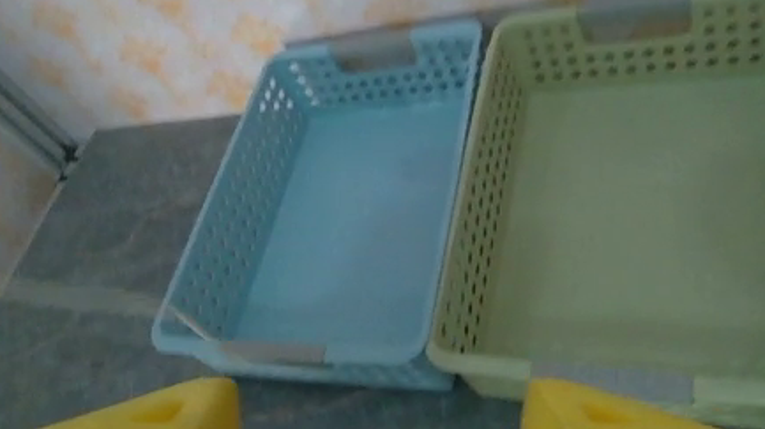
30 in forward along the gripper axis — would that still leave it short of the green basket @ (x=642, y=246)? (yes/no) no
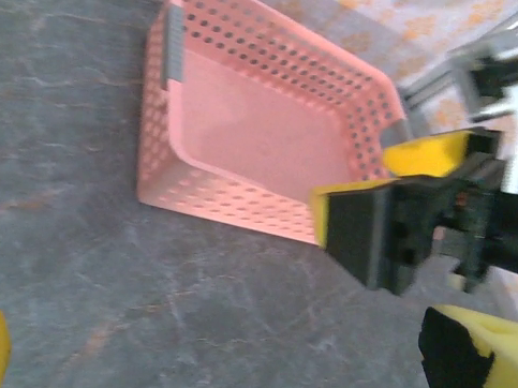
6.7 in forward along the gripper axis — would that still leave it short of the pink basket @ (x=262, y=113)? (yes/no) yes
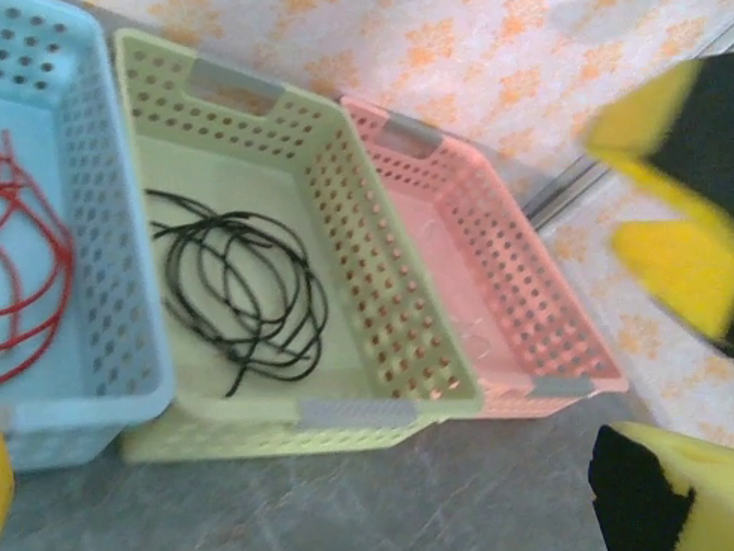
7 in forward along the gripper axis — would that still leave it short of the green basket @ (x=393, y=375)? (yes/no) yes
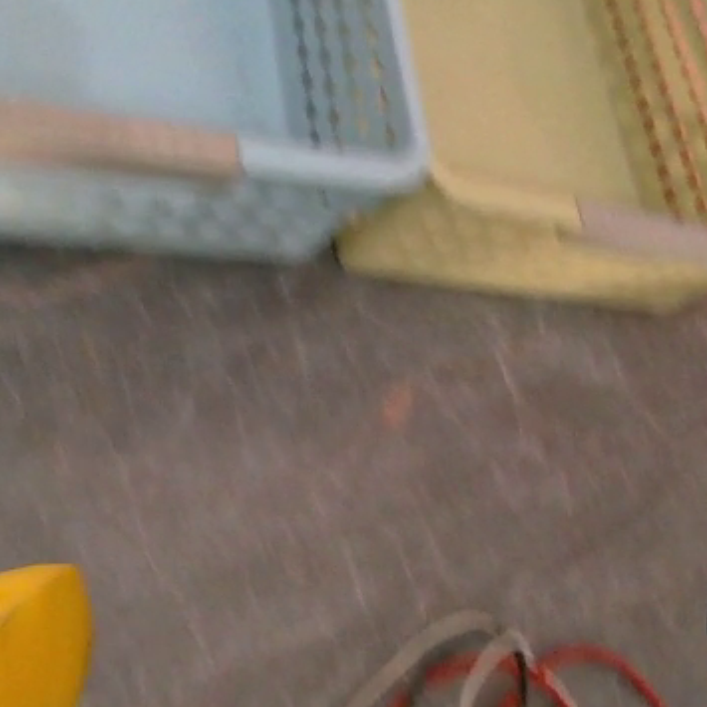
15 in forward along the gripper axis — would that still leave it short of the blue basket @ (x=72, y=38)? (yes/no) no
